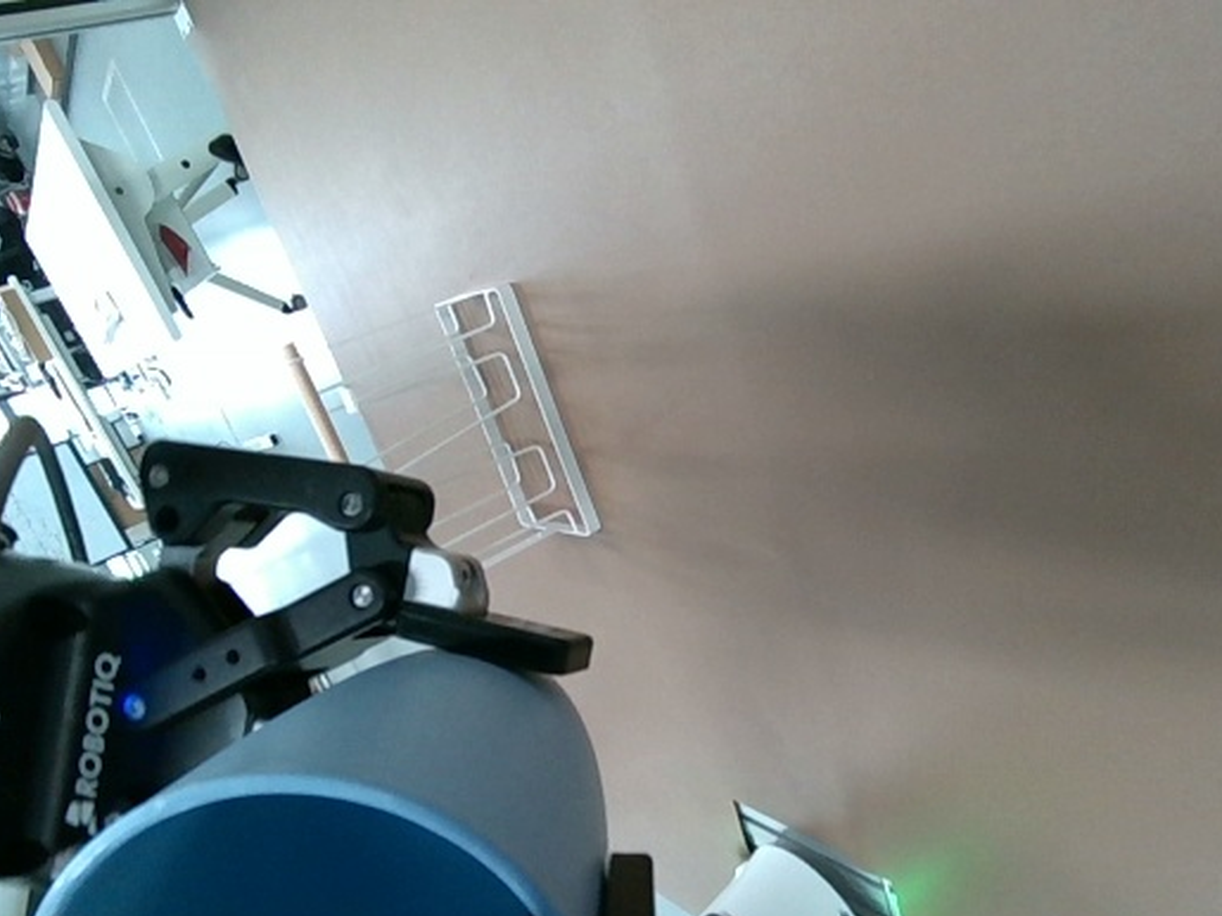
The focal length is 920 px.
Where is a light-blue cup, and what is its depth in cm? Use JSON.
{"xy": [380, 836], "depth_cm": 20.3}
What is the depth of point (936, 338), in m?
0.45
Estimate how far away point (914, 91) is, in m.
0.40
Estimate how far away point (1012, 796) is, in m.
0.57
